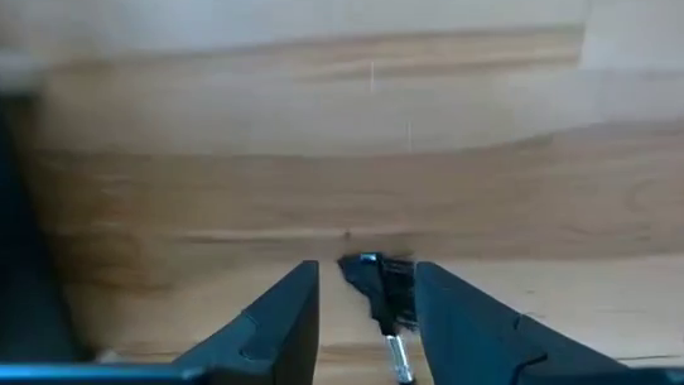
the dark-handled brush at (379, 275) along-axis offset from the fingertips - 0.02 meters
